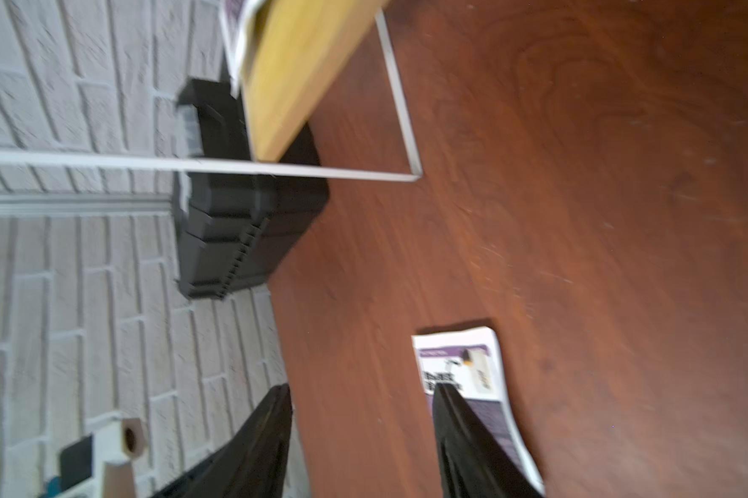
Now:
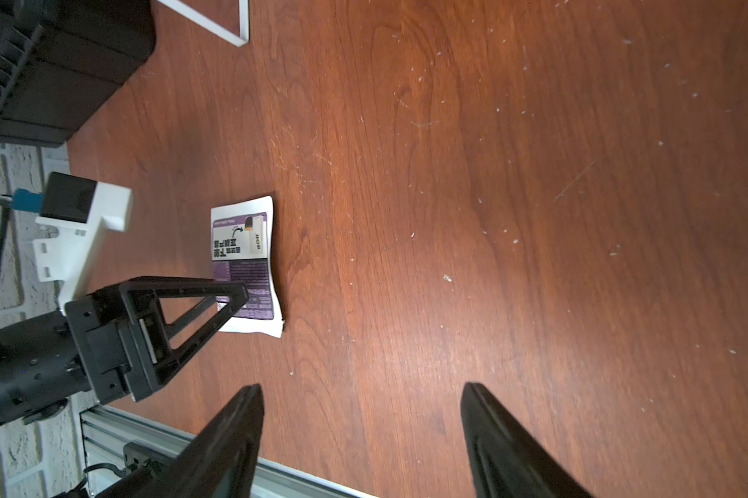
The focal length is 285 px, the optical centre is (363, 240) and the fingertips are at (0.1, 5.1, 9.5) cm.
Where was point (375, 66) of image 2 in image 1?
[612, 161]
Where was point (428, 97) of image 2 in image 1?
[738, 180]
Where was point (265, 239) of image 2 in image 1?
[494, 378]
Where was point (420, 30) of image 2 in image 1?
[686, 104]
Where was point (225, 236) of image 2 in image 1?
[437, 369]
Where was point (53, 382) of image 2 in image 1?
out of view
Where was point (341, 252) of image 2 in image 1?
[622, 395]
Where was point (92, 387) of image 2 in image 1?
out of view
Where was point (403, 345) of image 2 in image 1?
out of view
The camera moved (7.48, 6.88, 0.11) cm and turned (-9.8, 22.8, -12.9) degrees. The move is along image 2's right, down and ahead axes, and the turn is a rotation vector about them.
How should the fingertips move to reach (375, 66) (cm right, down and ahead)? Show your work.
In image 1: (612, 161)
Lens distortion: small
Without the rotation = (612, 161) rotated by (9.8, -22.8, 12.9) degrees = (477, 167)
Parallax in x = 477 − 375 = 102 px
Pixels from centre = 477 − 363 = 114 px
Depth = (focal length × move right − pixels from centre × move ahead) / parallax = (285 × 7.48 − 114 × 0.11) / 102 = (2131.8 − 12.54) / 102 = 2119.26 / 102 = 20.8 cm
Right of the camera ≈ 0.9 cm
Down from the camera ≈ -11.8 cm
From the fingertips = (right, down, depth) − fingertips = (0.9, -11.8, 20.8) − (0.1, 5.1, 9.5) = (0.8, -16.9, 11.3) cm
Would closing now pinch that exact spot? no
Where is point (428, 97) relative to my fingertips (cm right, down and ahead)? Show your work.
In image 1: (738, 180)
Lens distortion: small
Without the rotation = (738, 180) rotated by (9.8, -22.8, 12.9) degrees = (539, 206)
Parallax in x = 539 − 428 = 111 px
Pixels from centre = 539 − 363 = 176 px
Depth = (focal length × move right − pixels from centre × move ahead) / parallax = (285 × 7.48 − 176 × 0.11) / 111 = (2131.8 − 19.36) / 111 = 2112.44 / 111 = 19.0 cm
Right of the camera ≈ 4.4 cm
Down from the camera ≈ -8.9 cm
From the fingertips = (right, down, depth) − fingertips = (4.4, -8.9, 19.0) − (0.1, 5.1, 9.5) = (4.3, -14.0, 9.5) cm
Would closing now pinch that exact spot? no
